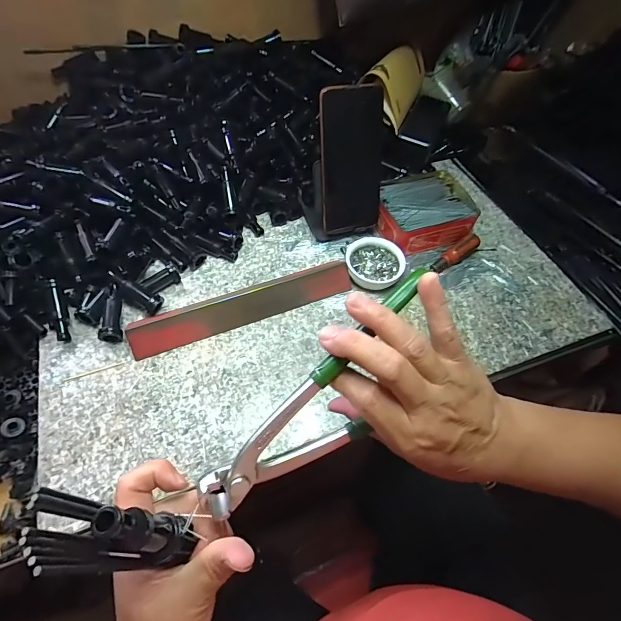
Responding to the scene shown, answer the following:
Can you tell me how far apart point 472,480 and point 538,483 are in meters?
0.04

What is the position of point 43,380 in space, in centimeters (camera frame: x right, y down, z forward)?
(-27.9, 7.3, 38.9)

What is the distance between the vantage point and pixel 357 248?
48.6 cm

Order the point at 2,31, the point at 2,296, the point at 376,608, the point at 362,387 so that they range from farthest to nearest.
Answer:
the point at 2,31 > the point at 2,296 > the point at 376,608 > the point at 362,387

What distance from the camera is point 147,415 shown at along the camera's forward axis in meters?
0.37

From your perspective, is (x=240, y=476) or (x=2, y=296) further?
(x=2, y=296)

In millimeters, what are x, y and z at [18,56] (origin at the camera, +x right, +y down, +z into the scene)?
(-417, -362, 524)

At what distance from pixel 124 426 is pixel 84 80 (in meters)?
0.51

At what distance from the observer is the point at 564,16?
715 millimetres

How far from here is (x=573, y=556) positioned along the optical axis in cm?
44.1

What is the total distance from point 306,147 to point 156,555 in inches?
21.13

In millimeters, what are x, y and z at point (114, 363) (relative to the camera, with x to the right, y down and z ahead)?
(-211, 57, 401)

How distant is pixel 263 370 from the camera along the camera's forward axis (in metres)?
0.41

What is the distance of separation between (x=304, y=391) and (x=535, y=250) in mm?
460

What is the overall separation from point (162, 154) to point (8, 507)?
429 millimetres

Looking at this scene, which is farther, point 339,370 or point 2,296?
point 2,296

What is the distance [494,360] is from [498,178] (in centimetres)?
37.4

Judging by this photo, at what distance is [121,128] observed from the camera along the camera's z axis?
48.6 centimetres

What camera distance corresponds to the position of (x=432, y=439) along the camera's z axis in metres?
0.22

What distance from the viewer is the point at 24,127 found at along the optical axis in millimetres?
545

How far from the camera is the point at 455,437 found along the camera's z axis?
228 millimetres

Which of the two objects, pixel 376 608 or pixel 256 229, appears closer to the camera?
pixel 376 608

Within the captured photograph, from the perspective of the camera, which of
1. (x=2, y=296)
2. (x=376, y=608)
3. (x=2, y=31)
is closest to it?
(x=376, y=608)
